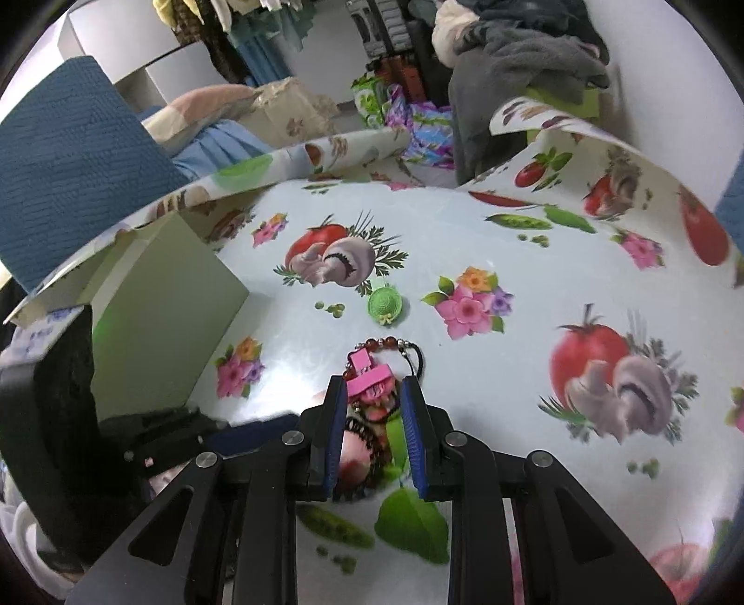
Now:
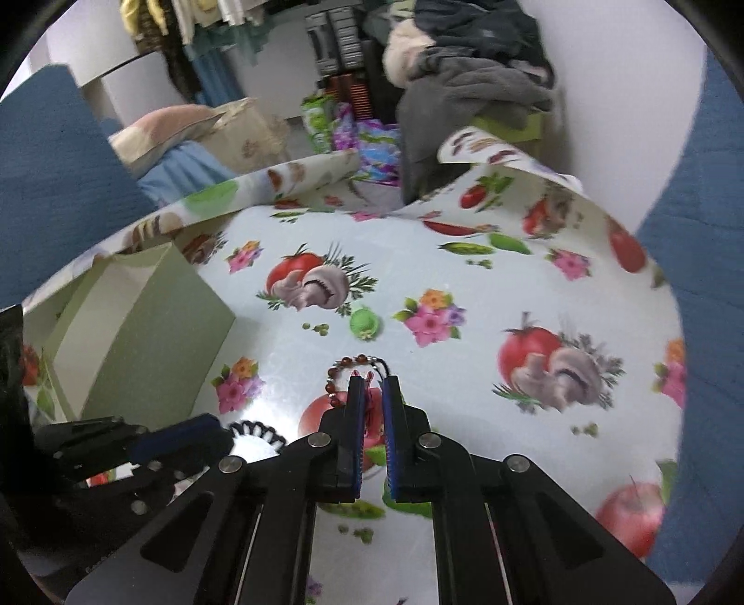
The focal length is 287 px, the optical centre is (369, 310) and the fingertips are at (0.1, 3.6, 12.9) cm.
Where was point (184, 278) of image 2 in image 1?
[188, 247]
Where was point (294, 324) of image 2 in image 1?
[307, 303]
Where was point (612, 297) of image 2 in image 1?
[688, 294]
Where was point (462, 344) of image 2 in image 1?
[505, 339]
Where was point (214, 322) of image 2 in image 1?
[223, 298]
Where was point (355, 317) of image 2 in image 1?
[374, 297]
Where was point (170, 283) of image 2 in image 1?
[171, 253]
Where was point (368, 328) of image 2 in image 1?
[389, 312]
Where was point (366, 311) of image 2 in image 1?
[388, 290]
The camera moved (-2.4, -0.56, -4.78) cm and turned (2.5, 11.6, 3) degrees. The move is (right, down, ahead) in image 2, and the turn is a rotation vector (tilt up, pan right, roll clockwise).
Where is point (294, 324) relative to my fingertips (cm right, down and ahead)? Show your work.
Match in image 1: (307, 303)
Lens distortion: small
Without the rotation = (307, 303) rotated by (-2.5, -11.6, -3) degrees = (243, 321)
Disparity in x = 243 − 294 = -51 px
Pixels from centre = 243 − 369 = -126 px
Depth = (focal length × move right − pixels from centre × move ahead) / disparity = (287 × (-2.4) − (-126) × (-4.78)) / (-51) = (-688.8 − 602.28) / (-51) = -1291.08 / (-51) = 25.3 cm
Right of the camera ≈ -6.8 cm
Down from the camera ≈ 1.3 cm
Offset = (right, down, depth) − fingertips = (-6.8, 1.3, 25.3) − (0.1, 3.6, 12.9) = (-6.9, -2.3, 12.4) cm
Between the fingers? no
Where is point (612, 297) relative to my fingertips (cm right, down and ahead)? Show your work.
Match in image 1: (688, 294)
Lens distortion: too large to triangulate
Estimated depth ≈ 20.4 cm
Right of the camera ≈ 23.7 cm
Down from the camera ≈ -1.3 cm
Offset = (right, down, depth) − fingertips = (23.7, -1.3, 20.4) − (0.1, 3.6, 12.9) = (23.6, -4.9, 7.5) cm
Between the fingers? no
